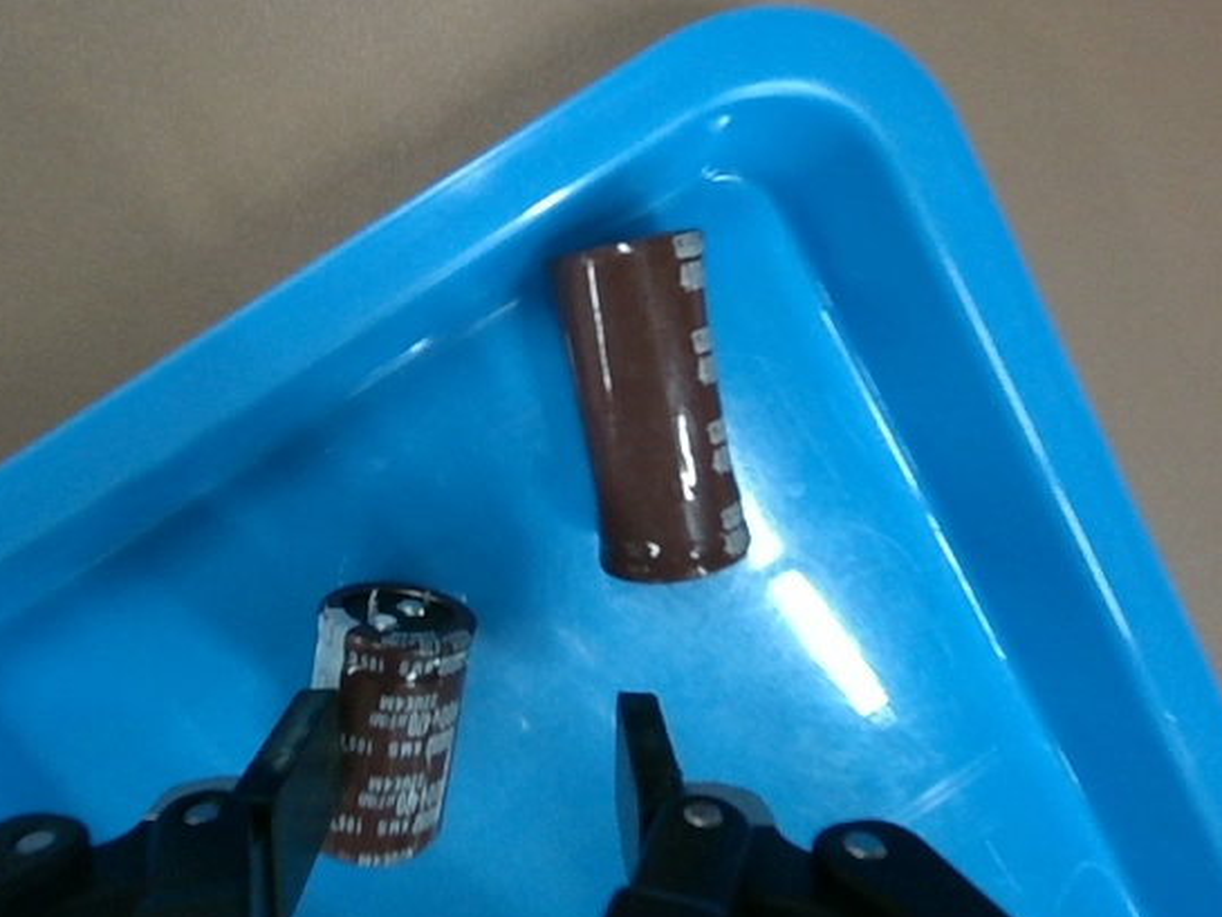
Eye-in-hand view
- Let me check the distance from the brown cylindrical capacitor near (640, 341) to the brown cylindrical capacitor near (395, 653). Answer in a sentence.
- The 3D distance between the brown cylindrical capacitor near (640, 341) and the brown cylindrical capacitor near (395, 653) comes to 6.8 centimetres.
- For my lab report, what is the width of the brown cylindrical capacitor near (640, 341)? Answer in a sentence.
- A grasp on the brown cylindrical capacitor near (640, 341) requires a jaw opening of about 2.4 centimetres.
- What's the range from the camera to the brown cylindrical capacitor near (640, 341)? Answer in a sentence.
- The z-distance from the camera to the brown cylindrical capacitor near (640, 341) is 14.8 centimetres.
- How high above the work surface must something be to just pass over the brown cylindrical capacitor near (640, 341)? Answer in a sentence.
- The top of the brown cylindrical capacitor near (640, 341) is 3.1 centimetres above the work surface.
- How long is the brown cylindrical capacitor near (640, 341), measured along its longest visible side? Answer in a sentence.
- The physical length of the brown cylindrical capacitor near (640, 341) comes to roughly 6.0 centimetres.
